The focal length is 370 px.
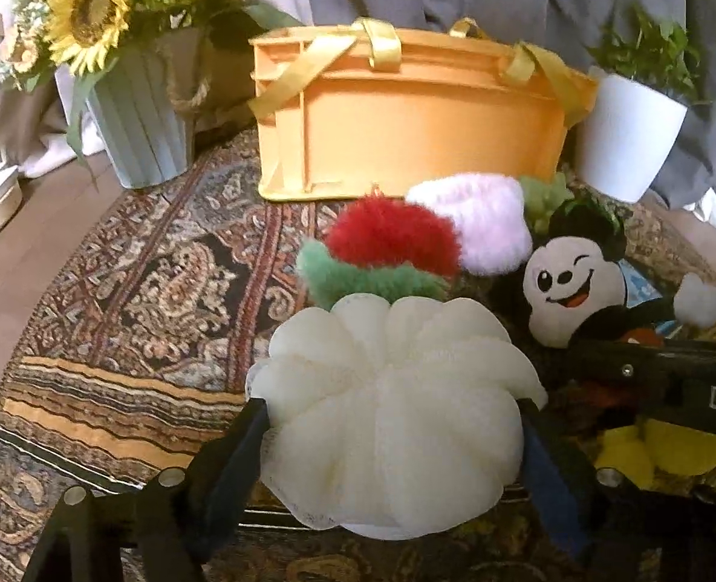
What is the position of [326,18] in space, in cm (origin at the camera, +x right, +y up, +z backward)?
(-5.5, 39.6, -43.5)

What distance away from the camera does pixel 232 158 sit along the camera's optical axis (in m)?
0.394

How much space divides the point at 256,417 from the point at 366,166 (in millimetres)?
251

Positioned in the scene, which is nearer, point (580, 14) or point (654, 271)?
point (654, 271)

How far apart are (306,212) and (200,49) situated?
0.220m

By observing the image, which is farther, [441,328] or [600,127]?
[600,127]

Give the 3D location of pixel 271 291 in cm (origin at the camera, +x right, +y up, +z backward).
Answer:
(-5.6, 0.0, -23.7)

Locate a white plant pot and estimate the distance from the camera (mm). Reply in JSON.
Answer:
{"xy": [630, 137], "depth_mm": 322}

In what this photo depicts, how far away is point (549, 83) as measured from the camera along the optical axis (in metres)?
0.236

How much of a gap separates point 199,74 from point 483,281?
34.5 cm

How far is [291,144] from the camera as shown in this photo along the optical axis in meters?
0.277

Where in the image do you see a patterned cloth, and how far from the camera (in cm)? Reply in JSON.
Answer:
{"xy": [152, 318], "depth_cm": 21.7}

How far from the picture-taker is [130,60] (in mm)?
240

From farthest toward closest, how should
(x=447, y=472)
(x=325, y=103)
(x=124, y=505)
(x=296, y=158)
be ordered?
(x=296, y=158), (x=325, y=103), (x=447, y=472), (x=124, y=505)

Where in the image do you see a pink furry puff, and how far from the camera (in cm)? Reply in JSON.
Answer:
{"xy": [485, 221], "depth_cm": 21.4}

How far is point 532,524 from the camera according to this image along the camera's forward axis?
0.425 feet

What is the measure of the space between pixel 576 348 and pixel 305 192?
237 millimetres

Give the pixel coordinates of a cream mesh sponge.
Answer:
[394, 409]

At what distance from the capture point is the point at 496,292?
230 mm

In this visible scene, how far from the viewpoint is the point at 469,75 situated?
0.803 ft

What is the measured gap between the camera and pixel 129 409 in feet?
0.552

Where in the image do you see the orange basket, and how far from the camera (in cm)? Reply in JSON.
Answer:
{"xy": [412, 124], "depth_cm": 27.9}

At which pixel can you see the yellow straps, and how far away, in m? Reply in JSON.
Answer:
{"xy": [382, 40], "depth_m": 0.214}
